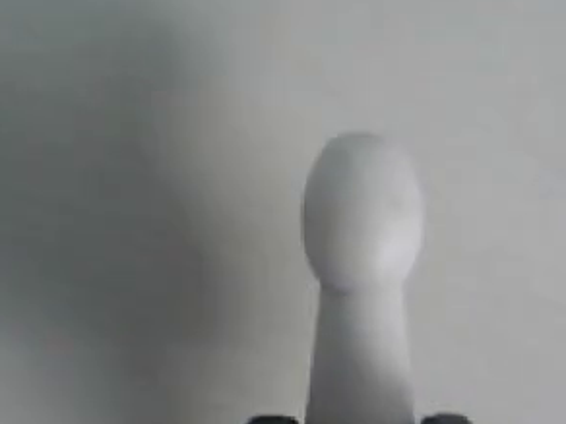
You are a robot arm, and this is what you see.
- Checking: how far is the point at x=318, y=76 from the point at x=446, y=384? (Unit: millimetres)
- 51 mm
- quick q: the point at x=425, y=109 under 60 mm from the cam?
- No
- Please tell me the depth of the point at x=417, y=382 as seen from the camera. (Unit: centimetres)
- 14.6 cm
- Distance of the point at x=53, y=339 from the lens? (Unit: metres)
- 0.148 m
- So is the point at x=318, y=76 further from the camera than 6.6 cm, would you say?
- Yes
